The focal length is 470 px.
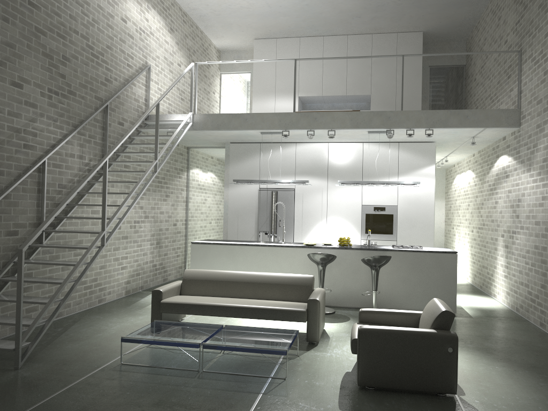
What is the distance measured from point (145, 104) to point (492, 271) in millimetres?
7325

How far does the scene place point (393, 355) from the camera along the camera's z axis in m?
4.07

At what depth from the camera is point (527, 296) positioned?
7.18 meters

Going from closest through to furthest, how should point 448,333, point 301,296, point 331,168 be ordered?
point 448,333 → point 301,296 → point 331,168

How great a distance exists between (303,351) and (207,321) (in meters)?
1.81

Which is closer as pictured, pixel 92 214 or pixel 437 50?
pixel 92 214

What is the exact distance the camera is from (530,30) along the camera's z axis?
7281 millimetres

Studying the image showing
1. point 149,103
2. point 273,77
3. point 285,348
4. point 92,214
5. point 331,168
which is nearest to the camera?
point 285,348

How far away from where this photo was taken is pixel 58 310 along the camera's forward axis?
16.4ft

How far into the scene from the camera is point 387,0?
9.88 metres

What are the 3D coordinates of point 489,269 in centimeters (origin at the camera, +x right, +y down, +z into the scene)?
(425, 126, 937)

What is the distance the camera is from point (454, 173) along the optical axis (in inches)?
522

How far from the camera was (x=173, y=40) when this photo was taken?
10.1 meters

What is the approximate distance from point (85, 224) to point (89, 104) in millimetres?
1783

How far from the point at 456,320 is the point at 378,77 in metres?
6.71

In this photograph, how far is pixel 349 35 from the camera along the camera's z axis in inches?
465

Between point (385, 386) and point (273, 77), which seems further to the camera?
point (273, 77)

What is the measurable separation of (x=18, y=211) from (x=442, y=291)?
611 cm

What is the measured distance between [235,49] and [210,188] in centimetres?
452

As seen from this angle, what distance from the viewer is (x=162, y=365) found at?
4.66m

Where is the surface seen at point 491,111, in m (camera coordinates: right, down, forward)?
(3.55, -1.53, 7.75)

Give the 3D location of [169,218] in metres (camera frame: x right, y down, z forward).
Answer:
(-2.21, 0.28, 10.08)

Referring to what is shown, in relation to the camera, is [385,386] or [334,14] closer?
[385,386]
